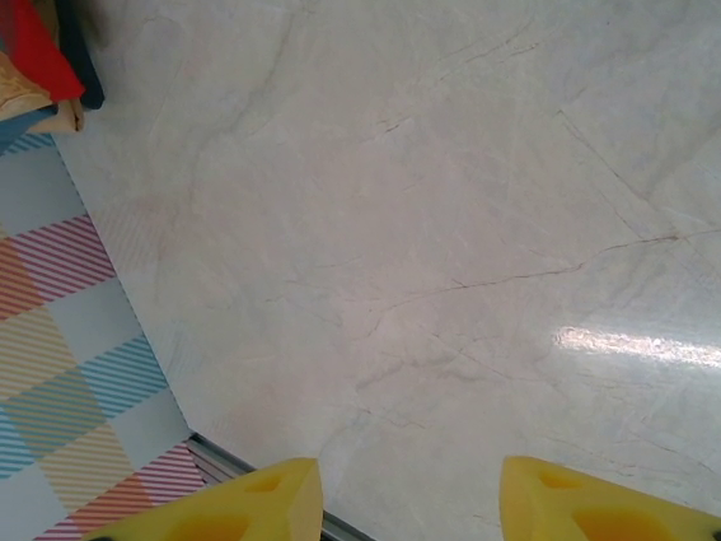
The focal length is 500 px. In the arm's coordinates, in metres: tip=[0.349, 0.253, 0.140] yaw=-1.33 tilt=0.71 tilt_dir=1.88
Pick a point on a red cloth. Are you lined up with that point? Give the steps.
Red cloth: at (32, 51)
Going straight down, the gripper lands at: (638, 257)
Error right in the image ≈ -0.362 m
Error up in the image ≈ 0.063 m
Image right, in the arm's axes = (cos(yaw), sin(yaw)) = (cos(-1.33), sin(-1.33)) = (0.238, -0.971)
Image up, in the arm's axes = (-sin(yaw), cos(yaw)) = (0.971, 0.238)
Move = error right × image right + error up × image up = -0.362 × (0.238, -0.971) + 0.063 × (0.971, 0.238) = (-0.025, 0.366) m
Target = tip + move = (0.349, 0.253) + (-0.025, 0.366) = (0.324, 0.619) m
Length of the move = √((-0.025)² + 0.366²) = 0.367 m
Lined up (within 0.02 m)? 0.367 ≥ 0.02, so no
